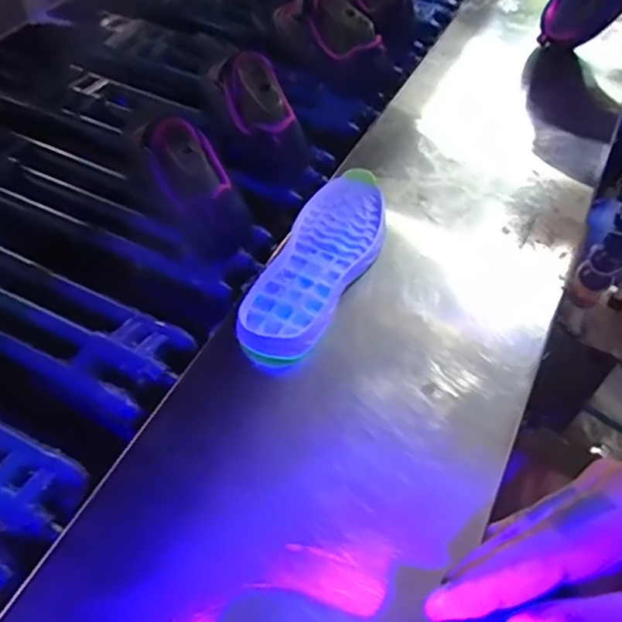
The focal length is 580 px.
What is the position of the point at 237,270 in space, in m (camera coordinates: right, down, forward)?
(-0.070, -0.039, 0.550)

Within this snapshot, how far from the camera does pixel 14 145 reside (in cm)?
66.2

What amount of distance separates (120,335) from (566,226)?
0.420 metres

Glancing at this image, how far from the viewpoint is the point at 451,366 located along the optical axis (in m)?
0.444

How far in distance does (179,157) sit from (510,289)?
1.015ft

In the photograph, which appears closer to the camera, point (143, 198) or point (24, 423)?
point (24, 423)

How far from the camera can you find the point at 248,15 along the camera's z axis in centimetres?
81.4

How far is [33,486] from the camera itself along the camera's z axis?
0.428 meters

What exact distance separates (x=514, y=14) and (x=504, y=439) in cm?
64.9

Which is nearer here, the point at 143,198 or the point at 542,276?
the point at 542,276

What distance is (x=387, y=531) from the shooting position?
37.4 centimetres

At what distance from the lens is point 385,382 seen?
1.450 feet

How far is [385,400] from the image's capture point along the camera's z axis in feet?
1.417

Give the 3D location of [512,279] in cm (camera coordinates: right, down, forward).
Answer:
(17.3, -2.7, 49.5)

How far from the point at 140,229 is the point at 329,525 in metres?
0.366

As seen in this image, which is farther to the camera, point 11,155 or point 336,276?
point 11,155

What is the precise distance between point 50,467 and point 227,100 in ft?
1.311

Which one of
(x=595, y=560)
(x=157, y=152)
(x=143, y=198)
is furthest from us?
(x=143, y=198)

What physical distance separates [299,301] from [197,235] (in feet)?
0.416

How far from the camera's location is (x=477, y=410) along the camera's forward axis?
42.4 centimetres

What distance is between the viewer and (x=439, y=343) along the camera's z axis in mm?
458

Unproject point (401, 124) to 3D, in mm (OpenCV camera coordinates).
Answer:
(97, -201, 620)

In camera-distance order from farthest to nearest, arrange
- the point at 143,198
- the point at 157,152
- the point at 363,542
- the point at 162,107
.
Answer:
the point at 162,107
the point at 143,198
the point at 157,152
the point at 363,542
